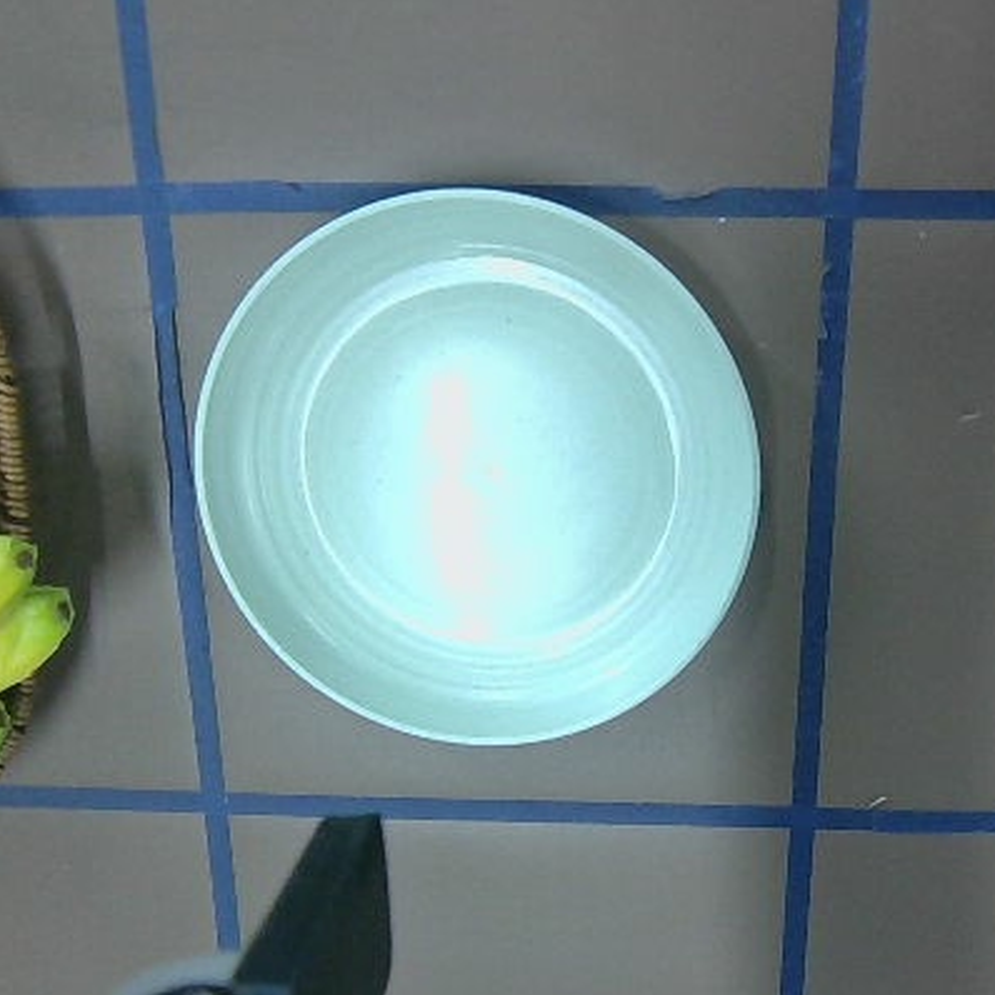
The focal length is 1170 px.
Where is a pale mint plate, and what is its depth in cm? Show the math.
Position in the image: (478, 456)
Endpoints: (196, 467), (758, 467)
Size in pixels = 758 - 196 = 562 px
Actual size: about 19.6 cm
Depth = focal length * actual size / size in pixels = 1170 * 19.6 / 562 = 40.8 cm
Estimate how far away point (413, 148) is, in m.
0.40
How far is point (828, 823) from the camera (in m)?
0.47
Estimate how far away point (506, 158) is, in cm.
39.8
